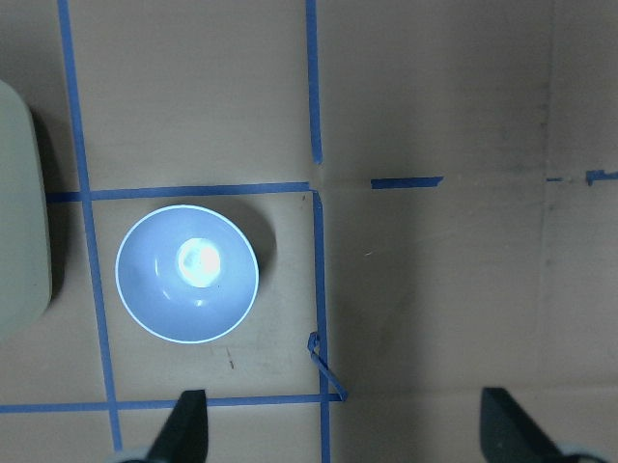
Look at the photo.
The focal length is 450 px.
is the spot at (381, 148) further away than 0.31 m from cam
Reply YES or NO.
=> YES
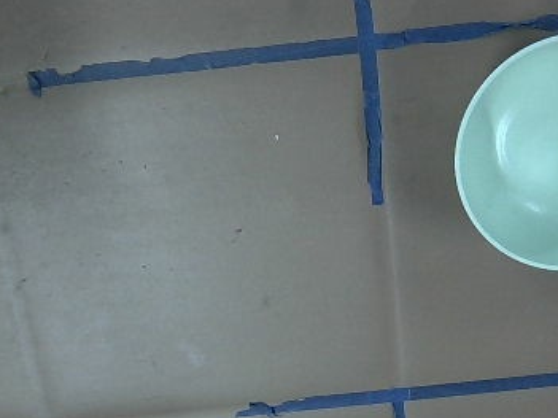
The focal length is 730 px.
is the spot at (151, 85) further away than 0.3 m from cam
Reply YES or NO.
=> YES
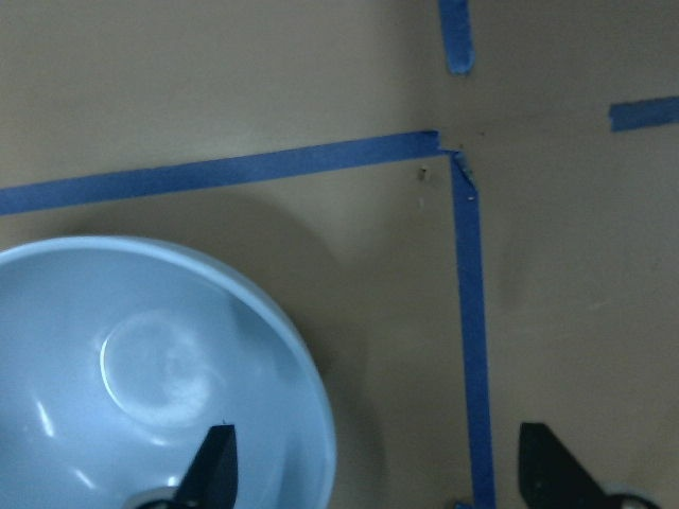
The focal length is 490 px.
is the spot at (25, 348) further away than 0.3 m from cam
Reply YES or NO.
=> NO
